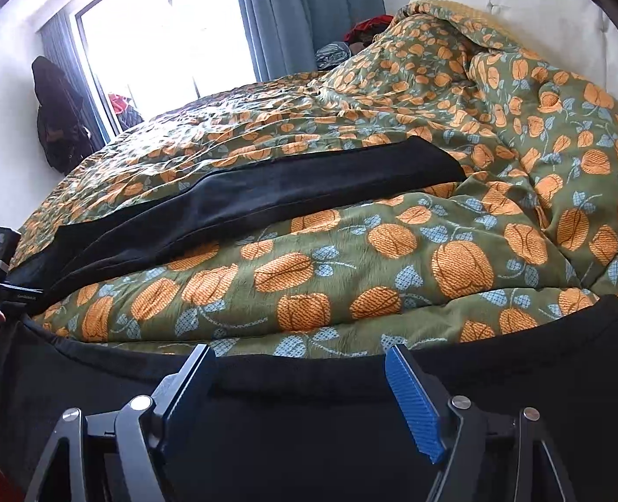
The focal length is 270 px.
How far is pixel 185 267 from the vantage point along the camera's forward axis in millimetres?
236

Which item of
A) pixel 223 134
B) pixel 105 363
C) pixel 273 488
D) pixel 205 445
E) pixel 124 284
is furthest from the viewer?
pixel 223 134

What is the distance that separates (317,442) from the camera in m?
0.105

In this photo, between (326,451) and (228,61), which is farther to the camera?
(228,61)

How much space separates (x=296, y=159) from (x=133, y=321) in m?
0.293

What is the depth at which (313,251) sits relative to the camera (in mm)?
203

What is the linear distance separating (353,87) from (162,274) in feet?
2.564

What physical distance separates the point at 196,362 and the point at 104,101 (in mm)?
3167

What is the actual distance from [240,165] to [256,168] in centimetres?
4.4

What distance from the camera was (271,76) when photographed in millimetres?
1782

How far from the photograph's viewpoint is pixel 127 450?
40 mm

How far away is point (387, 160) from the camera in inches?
12.70

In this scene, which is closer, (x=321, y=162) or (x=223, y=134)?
(x=321, y=162)

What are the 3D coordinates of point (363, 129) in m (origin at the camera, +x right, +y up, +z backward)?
(0.095, 0.213, -0.430)

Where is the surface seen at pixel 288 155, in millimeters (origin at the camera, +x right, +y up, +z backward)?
(-30, 148, -395)

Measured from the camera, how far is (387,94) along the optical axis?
61.2cm

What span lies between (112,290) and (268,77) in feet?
6.937

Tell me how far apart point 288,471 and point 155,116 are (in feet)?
6.194

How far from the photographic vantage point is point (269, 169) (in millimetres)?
360

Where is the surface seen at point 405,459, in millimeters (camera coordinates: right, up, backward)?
(46, -94, -90)

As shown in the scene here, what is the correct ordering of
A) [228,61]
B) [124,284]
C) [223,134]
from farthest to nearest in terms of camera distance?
[228,61], [223,134], [124,284]

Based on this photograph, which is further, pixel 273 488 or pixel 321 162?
pixel 321 162

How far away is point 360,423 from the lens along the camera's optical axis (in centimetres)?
10.9
